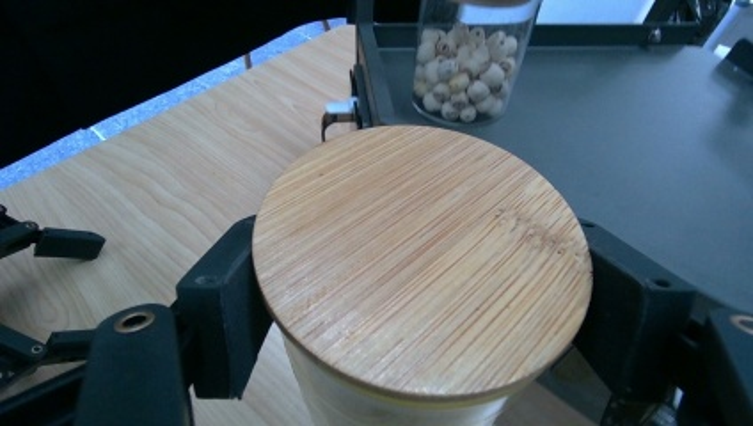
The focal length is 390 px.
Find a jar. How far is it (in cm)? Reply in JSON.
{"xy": [475, 31], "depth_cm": 19.4}
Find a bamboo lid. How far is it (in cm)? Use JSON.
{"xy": [421, 261], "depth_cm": 6.1}
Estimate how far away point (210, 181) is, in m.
0.37
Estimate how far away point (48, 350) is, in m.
0.23
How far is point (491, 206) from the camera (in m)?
0.07
